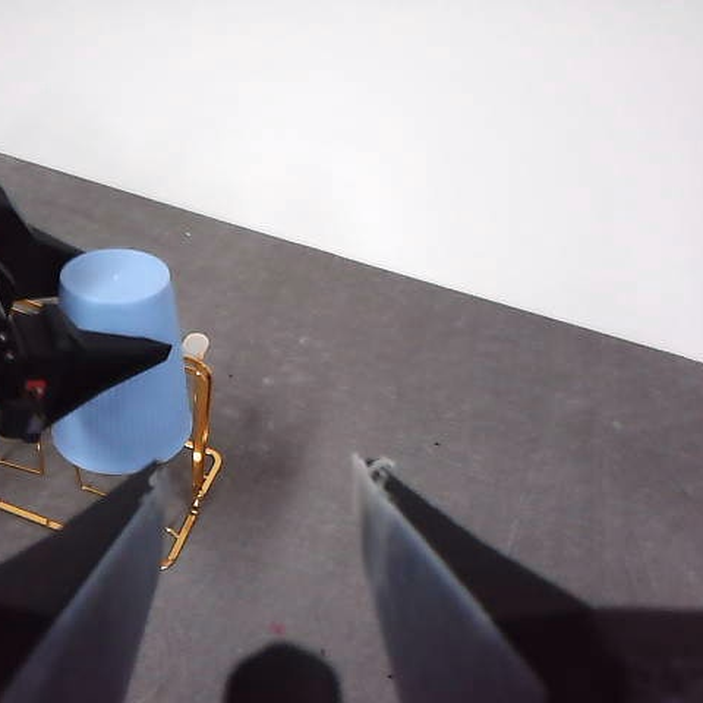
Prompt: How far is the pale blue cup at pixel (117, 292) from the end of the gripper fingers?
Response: 23.1 cm

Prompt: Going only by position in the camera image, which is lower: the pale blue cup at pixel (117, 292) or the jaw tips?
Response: the jaw tips

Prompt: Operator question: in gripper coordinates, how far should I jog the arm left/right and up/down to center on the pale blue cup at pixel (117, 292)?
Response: left by 8.0 cm, down by 2.4 cm

